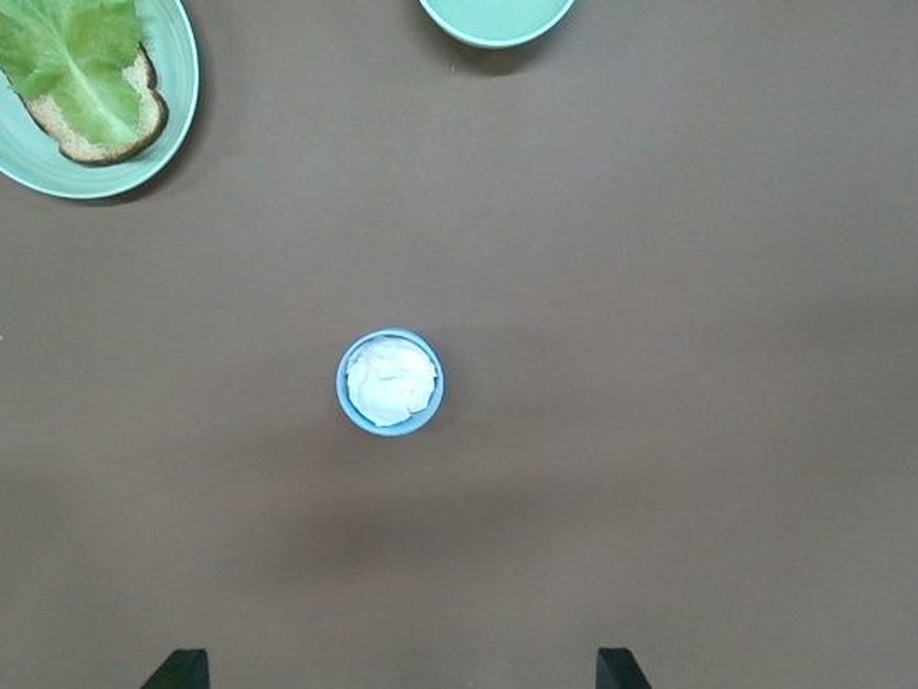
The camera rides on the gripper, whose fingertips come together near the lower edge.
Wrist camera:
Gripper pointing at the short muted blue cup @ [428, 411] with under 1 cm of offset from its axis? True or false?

False

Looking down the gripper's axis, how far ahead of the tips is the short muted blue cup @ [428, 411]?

34.5 cm

